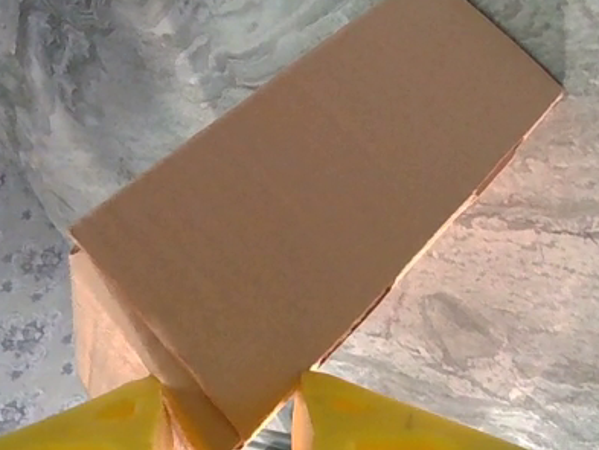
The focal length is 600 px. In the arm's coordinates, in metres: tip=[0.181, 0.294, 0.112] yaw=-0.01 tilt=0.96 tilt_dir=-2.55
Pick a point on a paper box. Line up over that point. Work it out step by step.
Paper box: pixel (319, 228)
Going straight down, the gripper lands at: (562, 111)
Offset right in the image ≈ -0.009 m
Offset up in the image ≈ 0.015 m, ignoring height (the point only appears below the landing spot because of the viewpoint)
Image right, in the arm's axes = (cos(yaw), sin(yaw)) = (cos(-0.01), sin(-0.01)) = (1.000, -0.010)
Image up, in the arm's axes = (-sin(yaw), cos(yaw)) = (0.010, 1.000)
Move = offset right × image right + offset up × image up = -0.009 × (1.000, -0.010) + 0.015 × (0.010, 1.000) = (-0.009, 0.015) m
New position = tip + move = (0.181, 0.294) + (-0.009, 0.015) = (0.172, 0.309) m
Length of the move = √((-0.009)² + 0.015²) = 0.017 m
Lined up before moving (within 0.02 m)? 0.017 < 0.02, so yes
